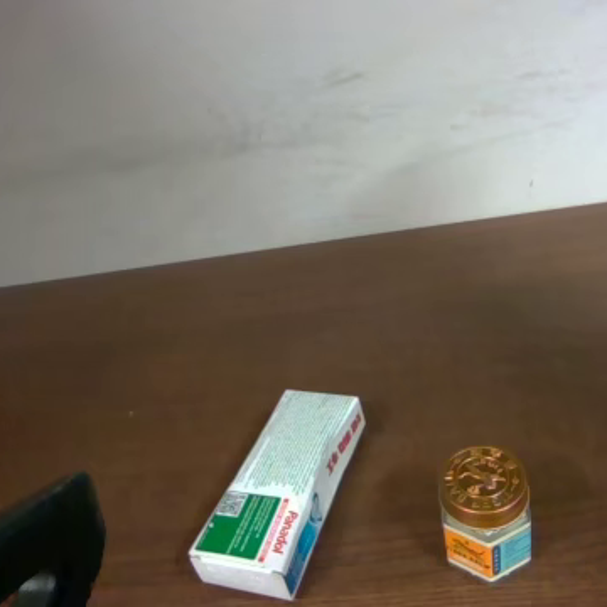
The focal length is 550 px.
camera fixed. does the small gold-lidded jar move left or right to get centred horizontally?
left

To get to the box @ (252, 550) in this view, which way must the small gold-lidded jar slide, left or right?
left

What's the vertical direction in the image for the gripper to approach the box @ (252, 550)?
down

